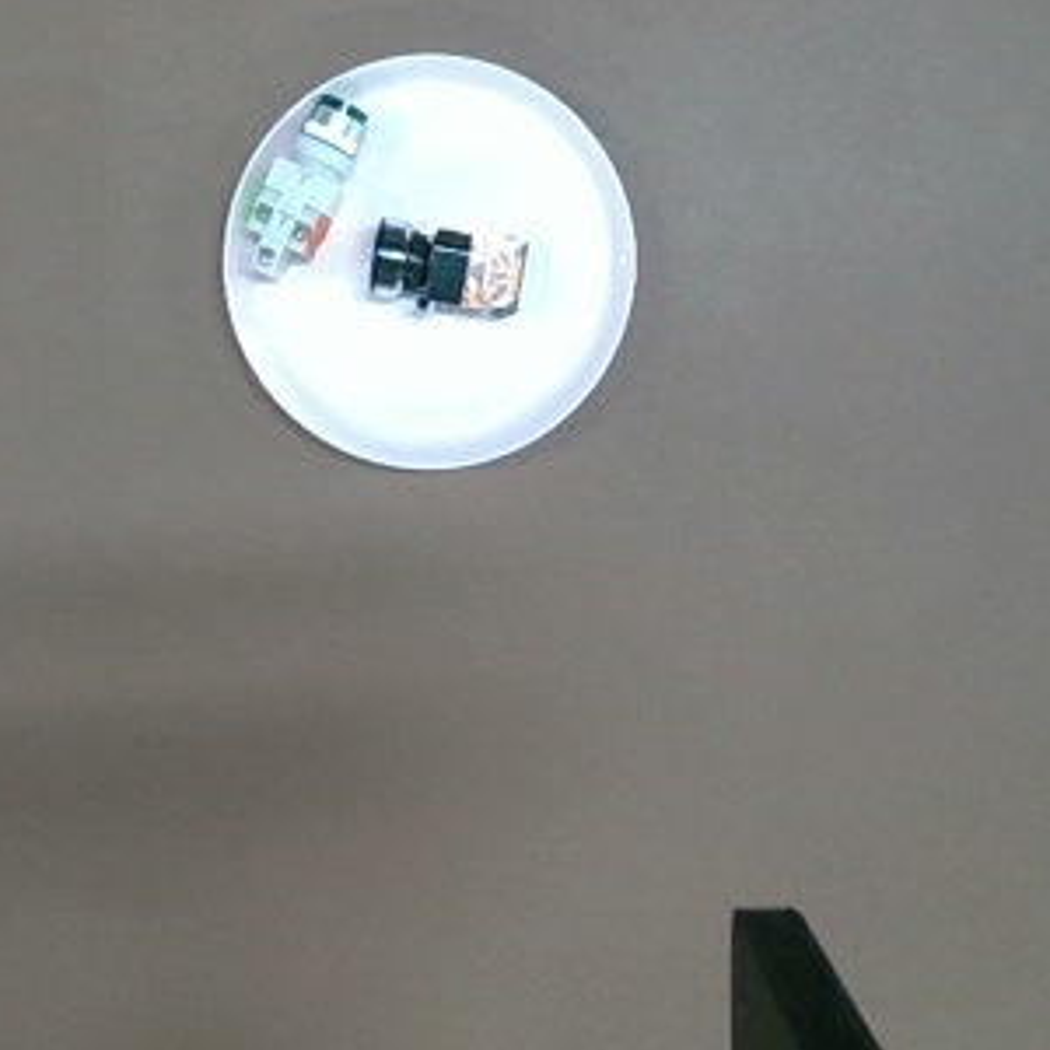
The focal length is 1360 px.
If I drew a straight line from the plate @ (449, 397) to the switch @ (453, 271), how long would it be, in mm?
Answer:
62 mm
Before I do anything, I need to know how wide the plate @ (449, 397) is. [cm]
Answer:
18.6 cm
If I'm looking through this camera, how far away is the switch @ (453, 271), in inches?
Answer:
23.5 in
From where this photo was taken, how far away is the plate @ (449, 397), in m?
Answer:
0.625 m
